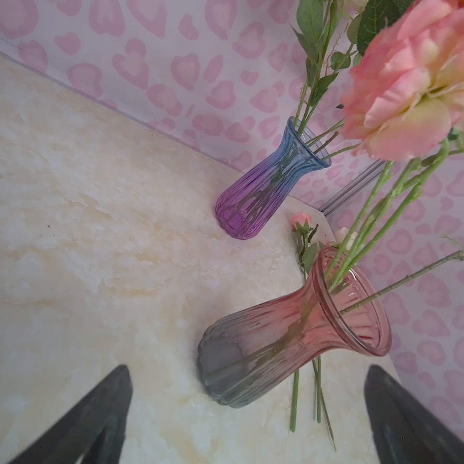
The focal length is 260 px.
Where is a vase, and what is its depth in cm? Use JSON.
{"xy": [261, 342], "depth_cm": 27.9}
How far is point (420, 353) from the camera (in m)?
0.684
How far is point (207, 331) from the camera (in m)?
0.350
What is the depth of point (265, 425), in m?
0.352
